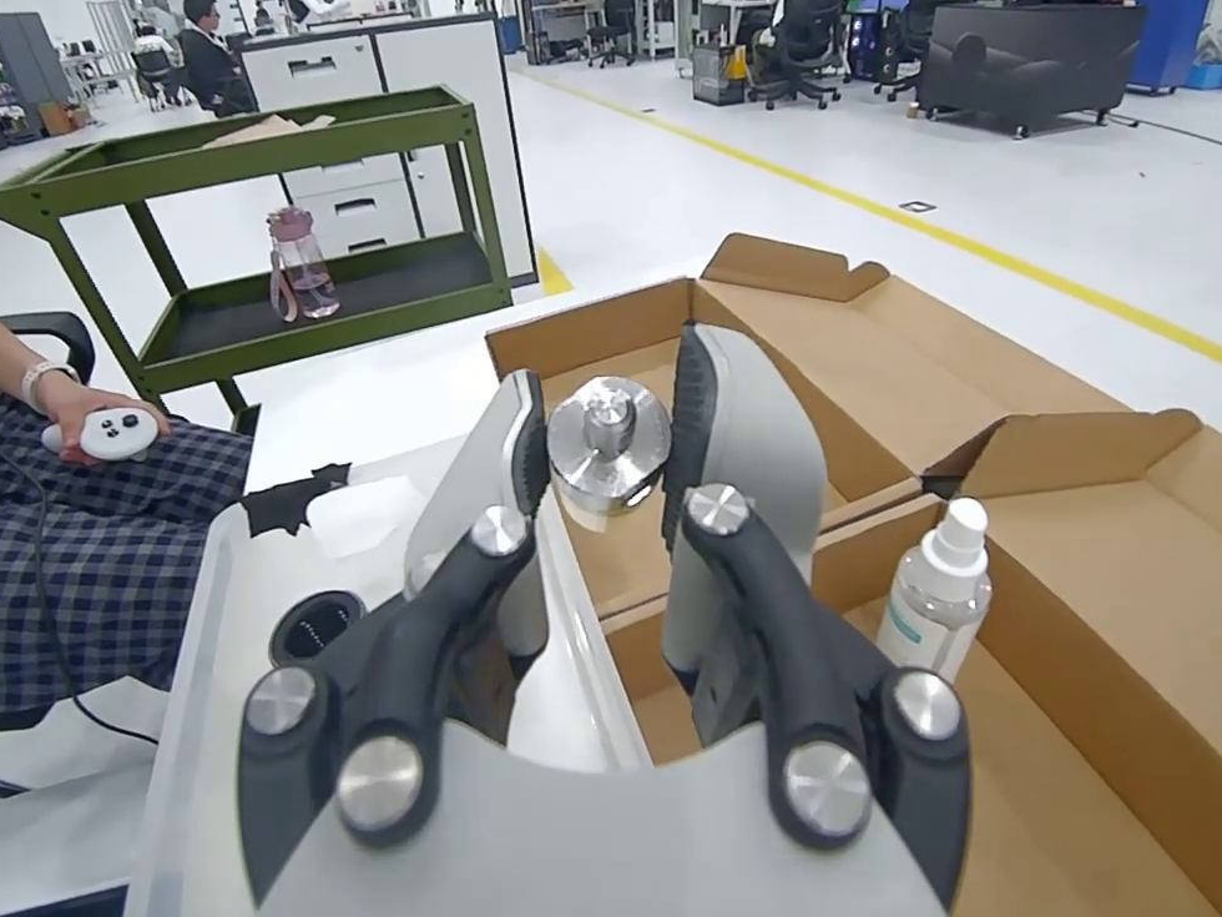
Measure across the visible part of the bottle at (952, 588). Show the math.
Physical size ≈ 4.0 cm
Opposite edges: (897, 569), (990, 601)
Apparent size = √((990 − 897)² + (601 − 569)²) = 98 px
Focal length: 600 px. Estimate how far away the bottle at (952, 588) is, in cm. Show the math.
Distance = focal length × physical size ÷ apparent size = 600 × 4.0 ÷ 98 = 24.5 cm
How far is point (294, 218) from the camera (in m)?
1.132
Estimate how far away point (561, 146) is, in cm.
385.8
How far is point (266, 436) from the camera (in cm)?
58.1
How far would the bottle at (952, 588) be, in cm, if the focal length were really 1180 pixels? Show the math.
Distance = focal length × physical size ÷ apparent size = 1180 × 4.0 ÷ 98 = 48.2 cm
